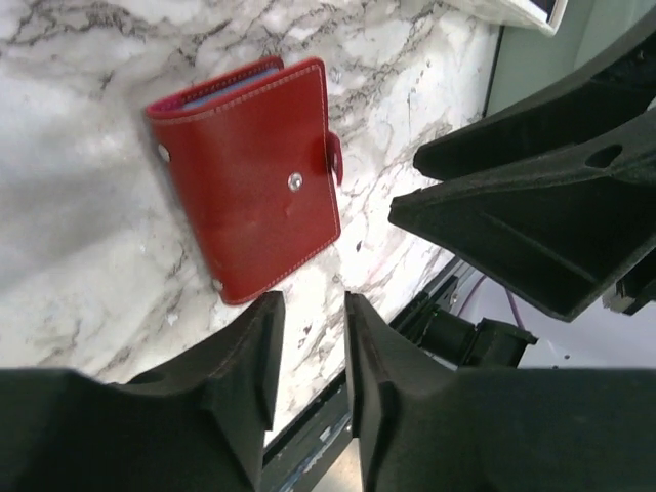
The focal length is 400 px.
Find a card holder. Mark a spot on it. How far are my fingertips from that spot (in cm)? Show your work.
Where the fingertips would meet: at (313, 302), depth ~ 14.9 cm
Card holder: at (249, 148), depth ~ 16.7 cm
Ahead = object depth - fingertip depth = 16.7 - 14.9 = 1.8 cm
Right of the fingertips ~ -2.7 cm
Down from the fingertips ~ -6.2 cm
Total distance = sqrt(ahead**2 + right**2 + down**2) = sqrt(1.8**2 + (-2.7)**2 + (-6.2)**2) = 7.0 cm
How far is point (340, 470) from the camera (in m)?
0.509
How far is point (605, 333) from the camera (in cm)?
68.0
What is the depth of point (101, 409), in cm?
4.0
